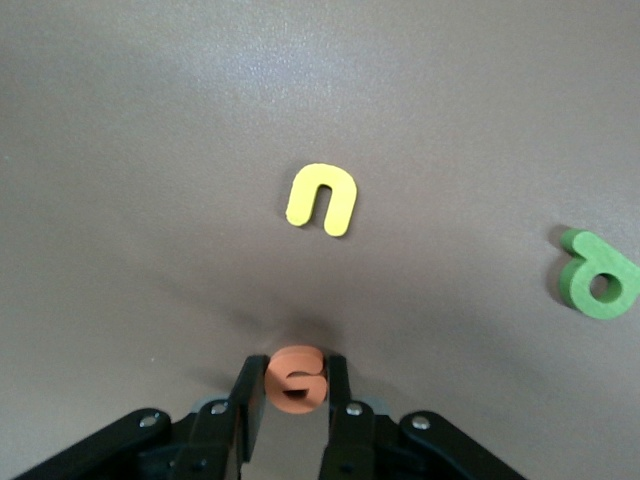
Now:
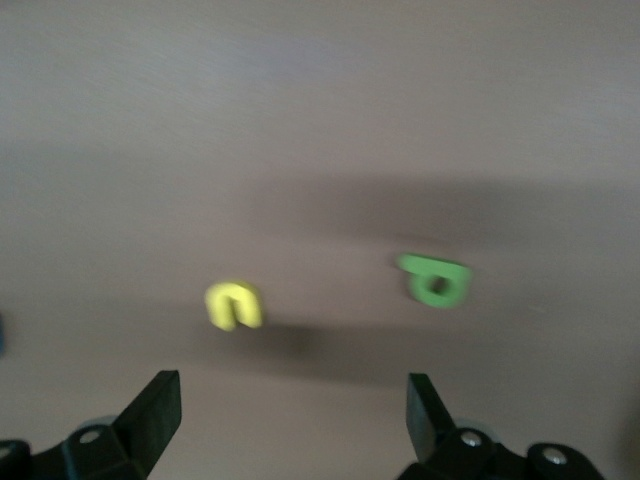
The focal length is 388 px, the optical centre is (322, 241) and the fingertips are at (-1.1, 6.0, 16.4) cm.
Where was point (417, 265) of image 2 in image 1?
[591, 245]
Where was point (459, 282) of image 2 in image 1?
[629, 289]
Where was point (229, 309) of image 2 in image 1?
[313, 197]
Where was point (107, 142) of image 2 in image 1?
out of view
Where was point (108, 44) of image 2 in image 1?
out of view
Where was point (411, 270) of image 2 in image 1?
[580, 252]
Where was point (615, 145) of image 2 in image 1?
out of view
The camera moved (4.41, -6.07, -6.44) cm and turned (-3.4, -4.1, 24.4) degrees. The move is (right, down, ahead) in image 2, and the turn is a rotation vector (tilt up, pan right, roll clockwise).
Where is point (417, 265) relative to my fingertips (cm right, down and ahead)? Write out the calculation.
In image 1: (591, 245)
Lens distortion: small
Without the rotation = (591, 245) rotated by (3.4, 4.1, -24.4) degrees = (607, 97)
Disparity in x = 607 - 417 = 190 px
Pixels from centre = 607 - 322 = 285 px
Depth = (focal length * move right - pixels from centre * move ahead) / disparity = (388 * 4.41 - 285 * (-6.44)) / 190 = (1711.08 - (-1835.4)) / 190 = 3546.48 / 190 = 18.7 cm
Right of the camera = (x - centre x) * depth / focal length = (417 - 322) * 18.7 / 388 = 4.6 cm
Down from the camera = (y - centre y) * depth / focal length = (265 - 241) * 18.7 / 388 = 1.2 cm
From the fingertips = (right, down, depth) - fingertips = (4.6, 1.2, 18.7) - (-1.1, 6.0, 16.4) = (5.7, -4.8, 2.3) cm
Between the fingers? no
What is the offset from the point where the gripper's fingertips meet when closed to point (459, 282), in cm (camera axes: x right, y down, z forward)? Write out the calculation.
In image 1: (629, 289)
Lens distortion: small
Without the rotation = (629, 289) rotated by (3.4, 4.1, -24.4) degrees = (665, 123)
Disparity in x = 665 - 459 = 206 px
Pixels from centre = 665 - 322 = 343 px
Depth = (focal length * move right - pixels from centre * move ahead) / disparity = (388 * 4.41 - 343 * (-6.44)) / 206 = (1711.08 - (-2208.92)) / 206 = 3920 / 206 = 19.0 cm
Right of the camera = (x - centre x) * depth / focal length = (459 - 322) * 19.0 / 388 = 6.7 cm
Down from the camera = (y - centre y) * depth / focal length = (282 - 241) * 19.0 / 388 = 2.0 cm
From the fingertips = (right, down, depth) - fingertips = (6.7, 2.0, 19.0) - (-1.1, 6.0, 16.4) = (7.8, -4.0, 2.6) cm
Between the fingers? no
